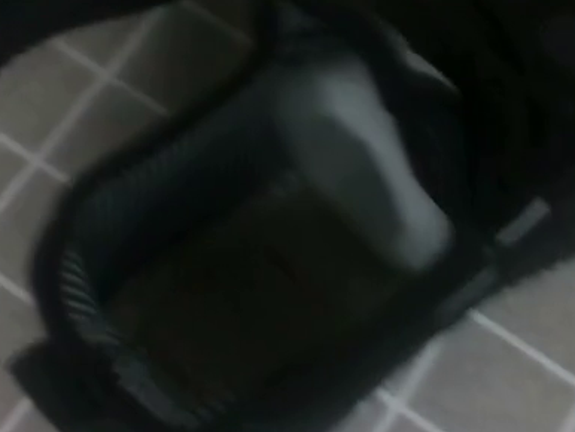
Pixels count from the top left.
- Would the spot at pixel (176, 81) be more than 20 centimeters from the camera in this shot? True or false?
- true
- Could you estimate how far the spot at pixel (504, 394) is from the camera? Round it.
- 0.31 meters
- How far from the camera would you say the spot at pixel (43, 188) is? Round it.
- 0.32 meters
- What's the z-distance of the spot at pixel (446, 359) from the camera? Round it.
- 0.31 meters
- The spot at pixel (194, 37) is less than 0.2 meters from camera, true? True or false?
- false
